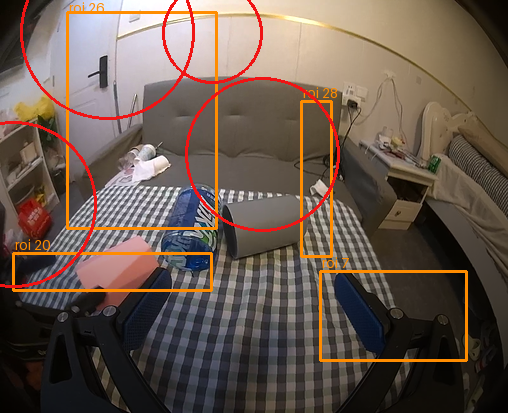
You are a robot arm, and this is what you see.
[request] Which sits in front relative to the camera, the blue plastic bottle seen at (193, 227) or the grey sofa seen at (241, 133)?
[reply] blue plastic bottle
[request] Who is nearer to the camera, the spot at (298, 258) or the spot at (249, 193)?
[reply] spot at (298, 258)
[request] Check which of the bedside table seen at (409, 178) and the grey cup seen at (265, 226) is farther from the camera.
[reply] bedside table
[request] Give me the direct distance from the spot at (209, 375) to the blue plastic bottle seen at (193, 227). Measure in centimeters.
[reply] 15.7
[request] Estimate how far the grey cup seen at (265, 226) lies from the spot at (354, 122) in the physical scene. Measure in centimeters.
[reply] 120.4
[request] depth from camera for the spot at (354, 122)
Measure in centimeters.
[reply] 105.2
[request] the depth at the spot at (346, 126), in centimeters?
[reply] 102.8
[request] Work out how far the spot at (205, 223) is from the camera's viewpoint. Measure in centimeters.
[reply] 22.5
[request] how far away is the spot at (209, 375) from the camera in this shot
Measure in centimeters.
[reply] 13.7
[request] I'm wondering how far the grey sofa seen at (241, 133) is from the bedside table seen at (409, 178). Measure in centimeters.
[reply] 101.7
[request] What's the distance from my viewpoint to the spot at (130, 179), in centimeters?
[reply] 81.4
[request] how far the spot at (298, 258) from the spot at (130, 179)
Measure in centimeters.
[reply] 89.3
